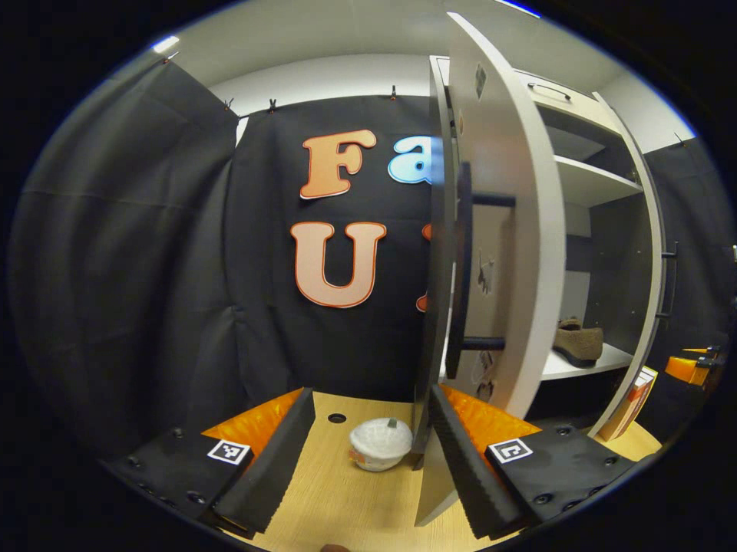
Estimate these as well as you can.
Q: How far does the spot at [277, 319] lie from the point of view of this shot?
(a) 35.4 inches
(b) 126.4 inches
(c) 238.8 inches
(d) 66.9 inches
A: a
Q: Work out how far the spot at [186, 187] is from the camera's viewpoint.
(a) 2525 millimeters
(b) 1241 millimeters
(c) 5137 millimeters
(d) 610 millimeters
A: d
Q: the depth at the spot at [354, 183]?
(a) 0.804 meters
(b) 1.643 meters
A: a
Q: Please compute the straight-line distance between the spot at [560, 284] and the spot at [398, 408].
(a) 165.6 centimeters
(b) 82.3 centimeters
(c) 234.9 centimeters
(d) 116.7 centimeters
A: b
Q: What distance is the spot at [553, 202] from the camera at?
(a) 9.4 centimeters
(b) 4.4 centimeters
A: a
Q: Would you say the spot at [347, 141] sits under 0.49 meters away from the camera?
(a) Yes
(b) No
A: b
